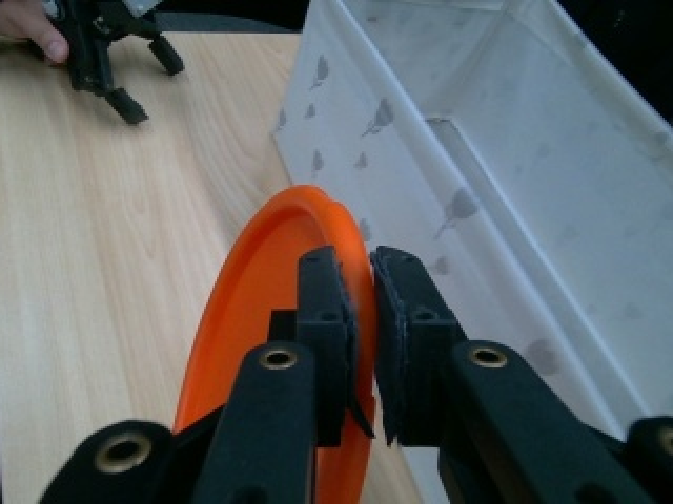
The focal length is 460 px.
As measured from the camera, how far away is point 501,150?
0.574 meters

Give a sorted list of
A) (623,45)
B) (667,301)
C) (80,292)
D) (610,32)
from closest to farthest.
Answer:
(80,292) → (667,301) → (610,32) → (623,45)

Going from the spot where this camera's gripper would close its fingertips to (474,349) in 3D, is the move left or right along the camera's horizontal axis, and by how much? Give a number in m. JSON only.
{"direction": "right", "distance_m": 0.018}

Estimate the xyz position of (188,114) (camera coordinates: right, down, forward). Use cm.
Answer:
(-16.4, -15.2, 49.7)

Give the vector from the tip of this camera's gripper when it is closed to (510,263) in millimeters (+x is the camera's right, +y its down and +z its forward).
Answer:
(88, 0, 135)

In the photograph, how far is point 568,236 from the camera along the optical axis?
0.519 metres

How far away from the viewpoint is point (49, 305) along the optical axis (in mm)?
345

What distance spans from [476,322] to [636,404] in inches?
12.66

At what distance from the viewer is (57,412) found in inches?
12.17

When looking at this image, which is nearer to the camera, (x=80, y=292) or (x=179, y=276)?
(x=80, y=292)

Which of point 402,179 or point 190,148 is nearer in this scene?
point 402,179

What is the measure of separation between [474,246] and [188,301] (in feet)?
0.784

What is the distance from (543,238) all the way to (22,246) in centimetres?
53.3

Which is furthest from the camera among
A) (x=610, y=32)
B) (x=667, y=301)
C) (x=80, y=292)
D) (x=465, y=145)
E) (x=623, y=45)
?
(x=623, y=45)

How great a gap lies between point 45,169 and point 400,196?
0.326 metres

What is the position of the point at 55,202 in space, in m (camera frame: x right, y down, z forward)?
(-0.247, -0.044, 0.391)

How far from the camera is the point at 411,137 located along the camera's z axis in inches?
11.65

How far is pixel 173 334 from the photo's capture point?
1.187ft

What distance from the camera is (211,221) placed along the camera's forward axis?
0.431 meters

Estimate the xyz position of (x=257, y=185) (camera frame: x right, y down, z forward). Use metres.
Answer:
(-0.082, -0.069, 0.472)

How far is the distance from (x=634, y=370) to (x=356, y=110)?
0.394m

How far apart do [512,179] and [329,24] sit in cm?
31.6

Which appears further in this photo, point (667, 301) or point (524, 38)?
point (524, 38)

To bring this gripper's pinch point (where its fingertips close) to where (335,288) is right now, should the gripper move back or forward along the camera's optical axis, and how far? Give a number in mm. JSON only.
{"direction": "back", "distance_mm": 20}

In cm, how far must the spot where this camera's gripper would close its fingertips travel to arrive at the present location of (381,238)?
23.3

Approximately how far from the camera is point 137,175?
1.421 ft

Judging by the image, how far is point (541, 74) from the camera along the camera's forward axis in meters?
0.510
